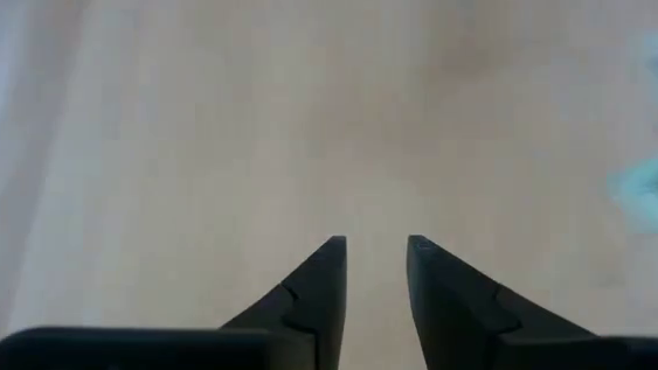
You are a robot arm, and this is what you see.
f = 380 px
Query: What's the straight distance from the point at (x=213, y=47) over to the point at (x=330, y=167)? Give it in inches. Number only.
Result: 4.5
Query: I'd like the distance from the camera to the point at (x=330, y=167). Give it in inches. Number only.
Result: 8.4
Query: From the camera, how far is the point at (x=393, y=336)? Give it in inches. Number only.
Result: 7.4
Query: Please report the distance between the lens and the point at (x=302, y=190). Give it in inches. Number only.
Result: 8.4
